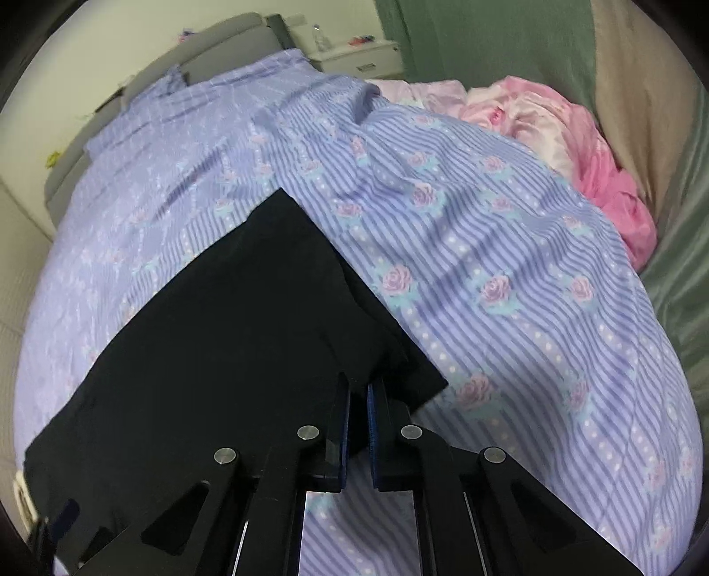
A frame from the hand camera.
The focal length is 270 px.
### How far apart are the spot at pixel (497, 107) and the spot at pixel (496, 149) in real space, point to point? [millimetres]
A straight line from the spot at pixel (497, 107) to the spot at pixel (496, 149) would be 601 millimetres long.

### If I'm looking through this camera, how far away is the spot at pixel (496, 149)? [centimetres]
The spot at pixel (496, 149) has a depth from the camera of 20.5 centimetres.

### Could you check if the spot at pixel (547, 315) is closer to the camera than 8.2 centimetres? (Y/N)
N

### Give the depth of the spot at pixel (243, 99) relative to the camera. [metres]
In this image, the depth of the spot at pixel (243, 99) is roughly 0.549 metres.

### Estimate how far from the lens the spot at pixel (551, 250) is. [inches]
In camera coordinates, the spot at pixel (551, 250) has a depth of 6.1 inches.

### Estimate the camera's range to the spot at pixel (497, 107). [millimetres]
Seen from the camera, the spot at pixel (497, 107) lies at a depth of 553 millimetres.

